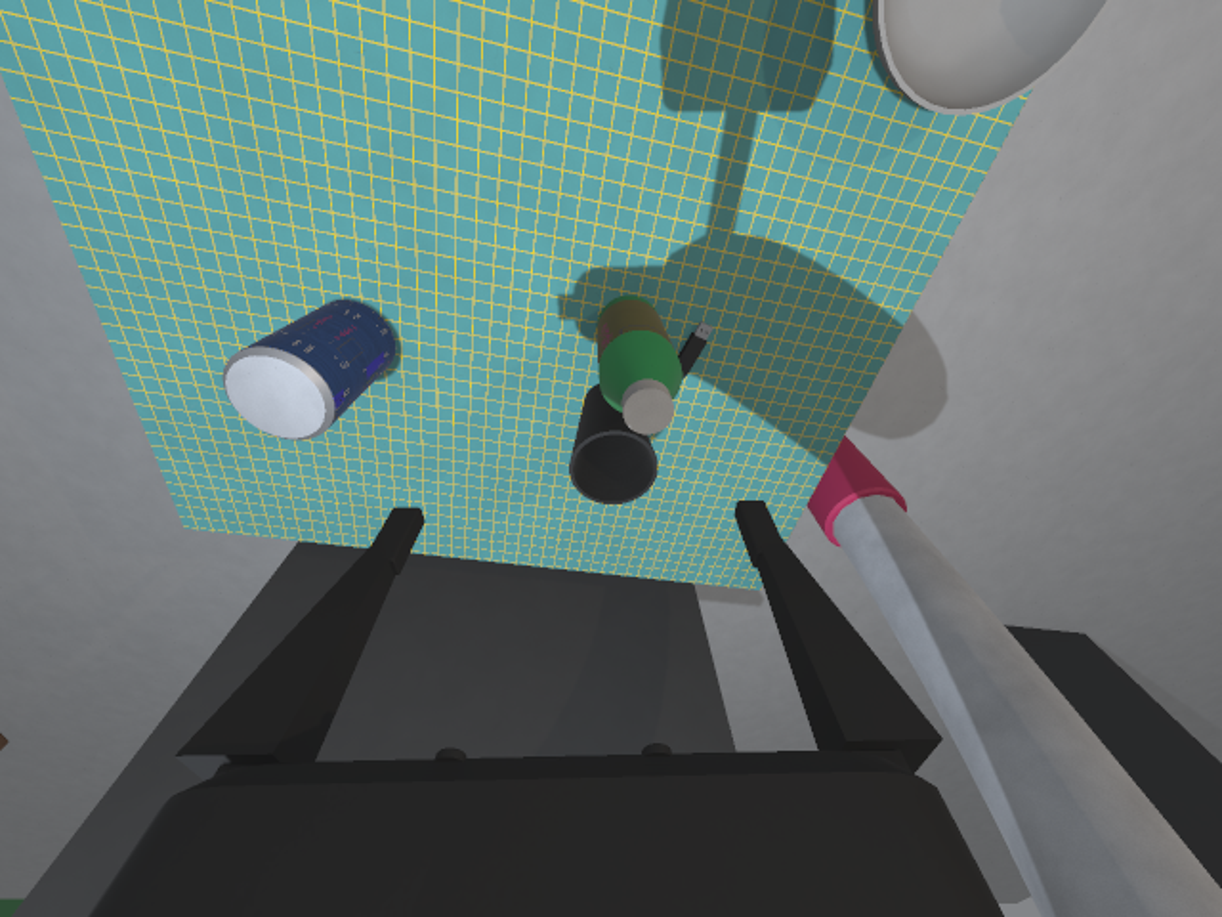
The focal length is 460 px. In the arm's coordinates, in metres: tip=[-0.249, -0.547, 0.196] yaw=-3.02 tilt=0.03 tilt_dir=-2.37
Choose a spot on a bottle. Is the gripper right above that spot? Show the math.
Bottle: pixel (636, 363)
Where the gripper would land: (585, 299)
Error right in the image: about 0.032 m
Error up in the image: about -0.007 m
Image right, in the arm's axes = (cos(yaw), sin(yaw)) = (cos(-3.02), sin(-3.02)) = (-0.993, -0.121)
Image up, in the arm's axes = (-sin(yaw), cos(yaw)) = (0.121, -0.993)
Move = error right * image right + error up * image up = 0.032 * (-0.993, -0.121) + (-0.007) * (0.121, -0.993) = (-0.033, 0.003) m
Target = tip + move = (-0.249, -0.547) + (-0.033, 0.003) = (-0.282, -0.544) m
Distance to move = sqrt((-0.033)^2 + 0.003^2) = 0.033 m
Lined up (within 0.02 m)? 0.033 >= 0.02, so no
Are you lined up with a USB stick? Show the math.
USB stick: pixel (694, 348)
Where the gripper would land: (585, 299)
Error right in the image: about 0.095 m
Error up in the image: about -0.043 m
Image right, in the arm's axes = (cos(yaw), sin(yaw)) = (cos(-3.02), sin(-3.02)) = (-0.993, -0.121)
Image up, in the arm's axes = (-sin(yaw), cos(yaw)) = (0.121, -0.993)
Move = error right * image right + error up * image up = 0.095 * (-0.993, -0.121) + (-0.043) * (0.121, -0.993) = (-0.100, 0.031) m
Target = tip + move = (-0.249, -0.547) + (-0.100, 0.031) = (-0.349, -0.516) m
Distance to move = sqrt((-0.100)^2 + 0.031^2) = 0.105 m
Lined up (within 0.02 m)? 0.105 >= 0.02, so no
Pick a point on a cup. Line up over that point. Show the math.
Cup: pixel (610, 457)
Where the gripper would land: (585, 299)
Error right in the image: about 0.017 m
Error up in the image: about -0.124 m
Image right, in the arm's axes = (cos(yaw), sin(yaw)) = (cos(-3.02), sin(-3.02)) = (-0.993, -0.121)
Image up, in the arm's axes = (-sin(yaw), cos(yaw)) = (0.121, -0.993)
Move = error right * image right + error up * image up = 0.017 * (-0.993, -0.121) + (-0.124) * (0.121, -0.993) = (-0.032, 0.121) m
Target = tip + move = (-0.249, -0.547) + (-0.032, 0.121) = (-0.281, -0.426) m
Distance to move = sqrt((-0.032)^2 + 0.121^2) = 0.125 m
Lined up before the move (within 0.02 m)? 0.125 >= 0.02, so no
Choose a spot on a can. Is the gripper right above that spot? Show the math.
Can: pixel (310, 369)
Where the gripper would land: (585, 299)
Error right in the image: about -0.171 m
Error up in the image: about -0.008 m
Image right, in the arm's axes = (cos(yaw), sin(yaw)) = (cos(-3.02), sin(-3.02)) = (-0.993, -0.121)
Image up, in the arm's axes = (-sin(yaw), cos(yaw)) = (0.121, -0.993)
Move = error right * image right + error up * image up = -0.171 * (-0.993, -0.121) + (-0.008) * (0.121, -0.993) = (0.169, 0.029) m
Target = tip + move = (-0.249, -0.547) + (0.169, 0.029) = (-0.080, -0.518) m
Distance to move = sqrt(0.169^2 + 0.029^2) = 0.171 m
Lined up (within 0.02 m)? 0.171 >= 0.02, so no
